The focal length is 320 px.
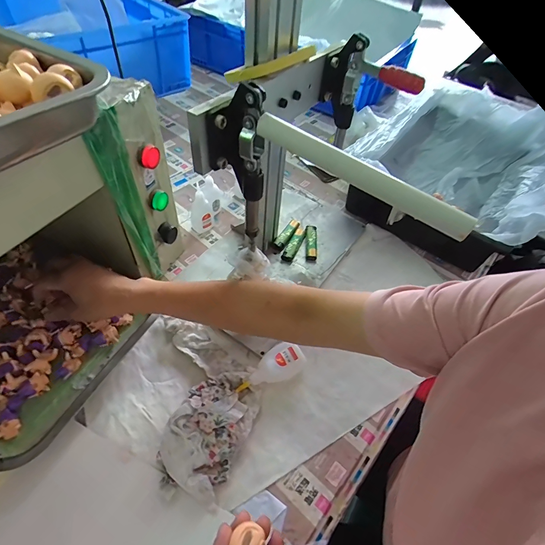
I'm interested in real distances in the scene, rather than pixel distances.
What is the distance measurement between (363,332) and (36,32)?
2.872ft

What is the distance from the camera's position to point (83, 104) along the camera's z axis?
27.0cm

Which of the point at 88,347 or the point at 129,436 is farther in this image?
the point at 88,347

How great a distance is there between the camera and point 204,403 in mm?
406

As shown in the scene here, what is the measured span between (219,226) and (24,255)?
0.32 meters

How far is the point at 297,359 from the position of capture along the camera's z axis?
1.459 feet

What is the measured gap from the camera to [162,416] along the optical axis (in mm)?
408

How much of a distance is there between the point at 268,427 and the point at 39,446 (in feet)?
0.83

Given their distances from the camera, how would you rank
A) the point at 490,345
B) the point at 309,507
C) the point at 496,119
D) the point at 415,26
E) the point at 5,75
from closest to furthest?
the point at 490,345 → the point at 5,75 → the point at 309,507 → the point at 496,119 → the point at 415,26

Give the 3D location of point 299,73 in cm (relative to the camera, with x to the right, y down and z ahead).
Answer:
(3.2, -23.6, 38.4)

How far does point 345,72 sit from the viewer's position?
42.9 cm

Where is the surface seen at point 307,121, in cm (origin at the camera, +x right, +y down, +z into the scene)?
(10.0, -42.8, 92.0)

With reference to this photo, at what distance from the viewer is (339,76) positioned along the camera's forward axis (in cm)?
43.3

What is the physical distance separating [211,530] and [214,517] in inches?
0.48

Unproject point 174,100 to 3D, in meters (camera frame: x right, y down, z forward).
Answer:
(-0.282, -0.495, 0.937)

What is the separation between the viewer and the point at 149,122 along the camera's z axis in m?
0.39

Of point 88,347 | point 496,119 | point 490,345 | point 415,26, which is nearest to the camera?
point 490,345

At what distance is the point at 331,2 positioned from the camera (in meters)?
1.12

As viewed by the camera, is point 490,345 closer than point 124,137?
Yes

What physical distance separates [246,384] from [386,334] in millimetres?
211

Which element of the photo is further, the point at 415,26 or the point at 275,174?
the point at 415,26

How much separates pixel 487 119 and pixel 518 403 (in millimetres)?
749

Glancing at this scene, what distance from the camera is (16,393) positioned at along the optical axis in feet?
1.27
